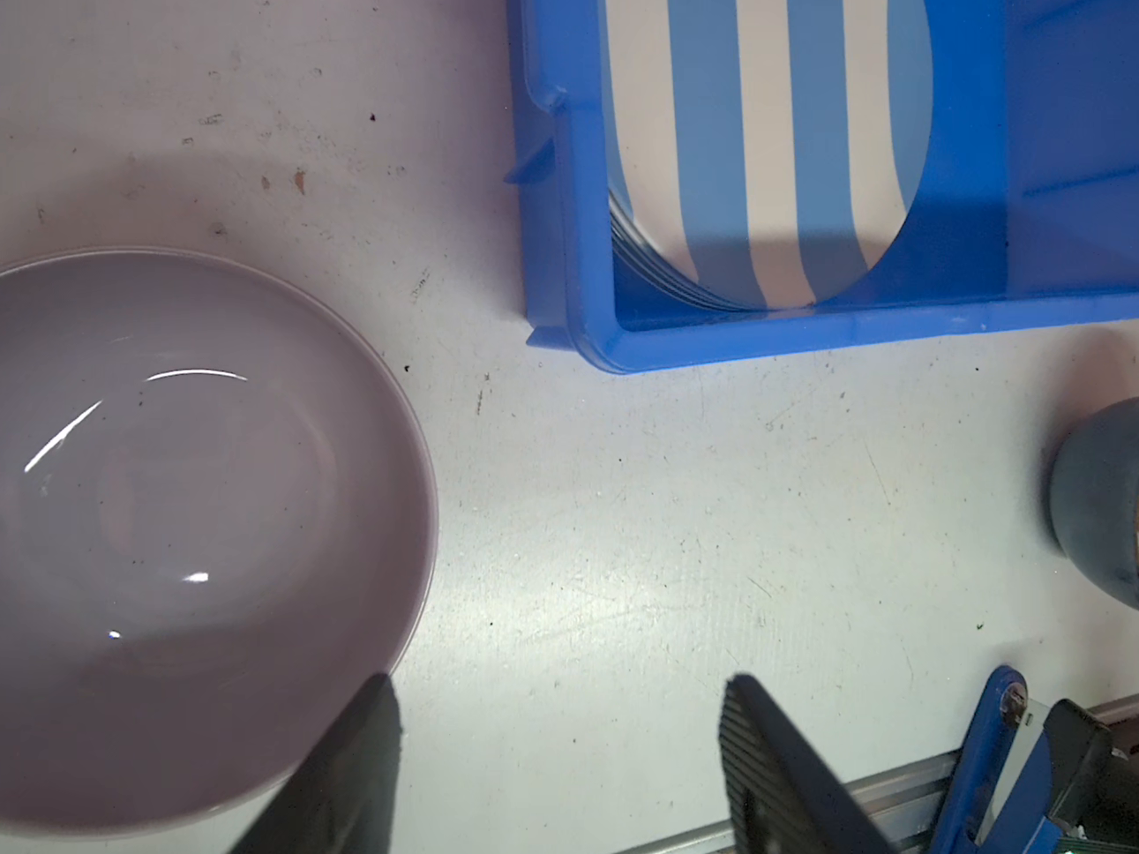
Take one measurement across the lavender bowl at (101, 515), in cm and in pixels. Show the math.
Real span ≈ 15.1 cm
Opposite edges: (101, 250), (101, 832)
Apparent span = 832 − 250 = 582 px
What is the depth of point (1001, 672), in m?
0.41
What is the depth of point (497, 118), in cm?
26.2
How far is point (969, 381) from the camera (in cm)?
38.6
